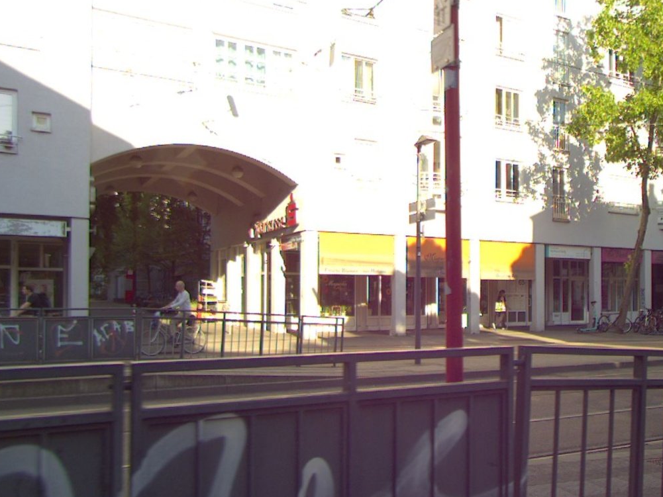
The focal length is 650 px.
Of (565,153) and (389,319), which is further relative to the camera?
(565,153)

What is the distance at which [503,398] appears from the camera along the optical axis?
9.20 meters

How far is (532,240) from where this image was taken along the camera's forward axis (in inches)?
1016

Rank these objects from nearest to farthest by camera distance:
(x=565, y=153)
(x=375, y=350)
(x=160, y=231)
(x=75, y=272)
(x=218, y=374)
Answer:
(x=218, y=374), (x=375, y=350), (x=75, y=272), (x=565, y=153), (x=160, y=231)

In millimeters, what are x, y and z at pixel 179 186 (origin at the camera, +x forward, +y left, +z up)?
(30976, 6800, 2650)

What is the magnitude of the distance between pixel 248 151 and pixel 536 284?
41.0 feet

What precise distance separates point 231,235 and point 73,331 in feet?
57.4

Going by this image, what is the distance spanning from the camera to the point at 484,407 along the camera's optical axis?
8.42m

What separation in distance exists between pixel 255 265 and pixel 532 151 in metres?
12.0

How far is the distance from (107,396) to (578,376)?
308 inches

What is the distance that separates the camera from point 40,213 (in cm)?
1846

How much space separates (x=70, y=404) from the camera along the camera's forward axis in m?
9.16

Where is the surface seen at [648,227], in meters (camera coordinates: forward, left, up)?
(28.75, -14.63, 0.96)

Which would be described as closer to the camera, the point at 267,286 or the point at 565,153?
the point at 267,286

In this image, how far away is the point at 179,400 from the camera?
943 centimetres

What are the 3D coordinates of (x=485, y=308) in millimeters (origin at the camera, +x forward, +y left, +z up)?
(28270, -6862, -2568)

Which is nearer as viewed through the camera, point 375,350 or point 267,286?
point 375,350

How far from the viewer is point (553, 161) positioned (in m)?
26.4

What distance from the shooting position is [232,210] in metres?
28.7

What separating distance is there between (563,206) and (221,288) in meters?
15.6

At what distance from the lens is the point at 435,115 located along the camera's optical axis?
108 inches

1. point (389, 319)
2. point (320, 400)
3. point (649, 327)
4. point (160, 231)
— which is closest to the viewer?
point (320, 400)

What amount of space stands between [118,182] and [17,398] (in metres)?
21.9
